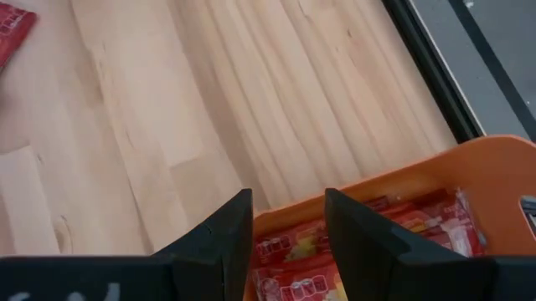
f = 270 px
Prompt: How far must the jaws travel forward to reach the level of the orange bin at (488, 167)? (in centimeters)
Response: Approx. 12.9 cm

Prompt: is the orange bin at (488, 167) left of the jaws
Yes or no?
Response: No

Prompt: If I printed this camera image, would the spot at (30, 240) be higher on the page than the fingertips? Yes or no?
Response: No

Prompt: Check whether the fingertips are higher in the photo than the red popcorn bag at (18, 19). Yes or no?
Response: No

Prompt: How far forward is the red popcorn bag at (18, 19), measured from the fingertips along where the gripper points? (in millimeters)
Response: Approx. 272 mm

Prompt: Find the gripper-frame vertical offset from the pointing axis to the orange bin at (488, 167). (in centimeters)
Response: 4.4 cm down

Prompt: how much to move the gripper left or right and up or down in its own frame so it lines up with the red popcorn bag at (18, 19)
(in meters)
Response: 0.316 m left; 0.092 m up

